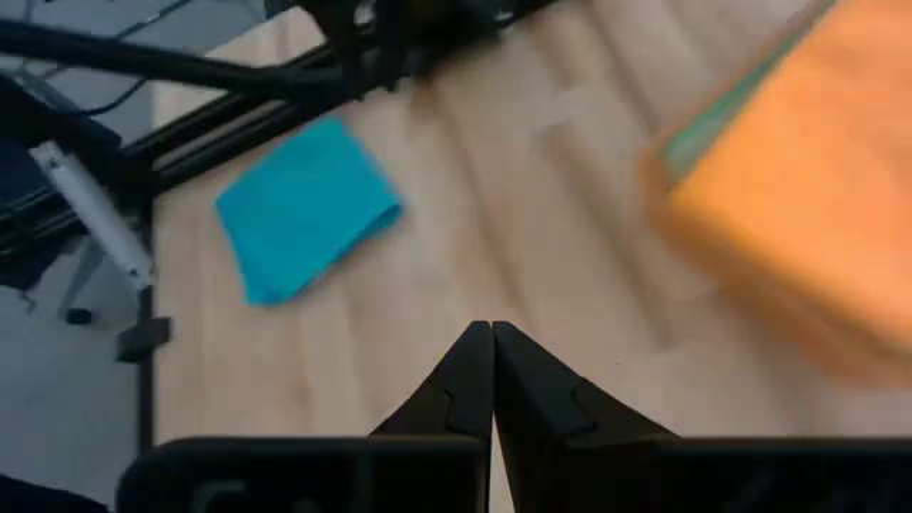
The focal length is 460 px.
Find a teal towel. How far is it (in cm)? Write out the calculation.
Pixel: (308, 207)
Edge pixels: (235, 258), (372, 156)
Apparent size = √((372 - 235)² + (258 - 156)²) = 171 px
Physical size ≈ 15.6 cm
Distance = focal length × physical size / apparent size = 460 × 15.6 / 171 = 42.0 cm
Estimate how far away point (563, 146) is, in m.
0.379
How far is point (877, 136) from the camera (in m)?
0.241
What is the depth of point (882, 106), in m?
0.243
